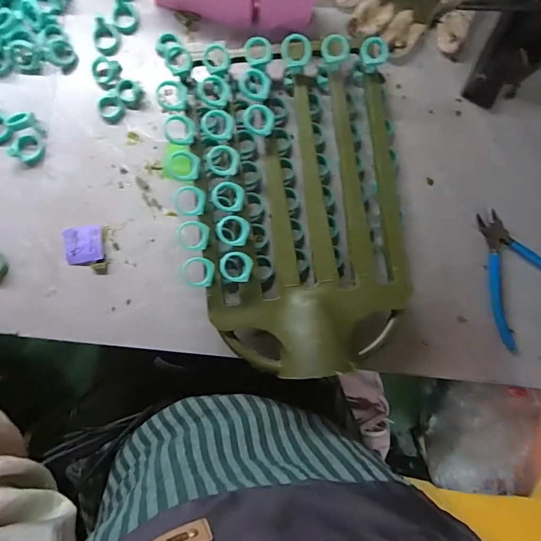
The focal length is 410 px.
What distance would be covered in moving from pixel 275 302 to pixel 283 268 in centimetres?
3.5

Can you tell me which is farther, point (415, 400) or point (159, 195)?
point (415, 400)

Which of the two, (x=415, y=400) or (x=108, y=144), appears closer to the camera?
(x=108, y=144)

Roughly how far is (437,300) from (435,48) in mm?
287

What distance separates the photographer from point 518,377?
459mm

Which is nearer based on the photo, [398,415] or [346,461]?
[346,461]

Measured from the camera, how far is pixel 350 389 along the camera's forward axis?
58.1 cm

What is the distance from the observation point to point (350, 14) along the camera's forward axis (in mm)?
453

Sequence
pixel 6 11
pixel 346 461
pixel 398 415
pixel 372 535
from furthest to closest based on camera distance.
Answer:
pixel 398 415, pixel 6 11, pixel 346 461, pixel 372 535

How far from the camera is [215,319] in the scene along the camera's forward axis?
39.1cm

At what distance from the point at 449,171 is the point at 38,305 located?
18.36 inches

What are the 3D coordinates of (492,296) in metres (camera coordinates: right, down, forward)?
(0.243, 0.029, 0.449)

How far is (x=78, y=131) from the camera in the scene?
43.2 centimetres

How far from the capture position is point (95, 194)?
1.419 feet

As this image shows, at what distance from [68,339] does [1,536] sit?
6.79 inches

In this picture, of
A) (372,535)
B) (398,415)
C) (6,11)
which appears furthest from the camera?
(398,415)

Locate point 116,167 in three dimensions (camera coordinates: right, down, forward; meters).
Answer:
(-0.163, -0.109, 0.435)

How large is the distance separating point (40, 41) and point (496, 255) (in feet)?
1.763

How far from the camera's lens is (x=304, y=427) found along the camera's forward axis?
0.409 metres

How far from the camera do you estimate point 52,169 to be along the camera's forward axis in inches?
16.92

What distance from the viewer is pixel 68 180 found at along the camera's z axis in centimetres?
43.1

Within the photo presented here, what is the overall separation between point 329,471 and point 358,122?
35.1cm

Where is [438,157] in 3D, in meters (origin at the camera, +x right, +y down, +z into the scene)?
(0.191, -0.128, 0.465)
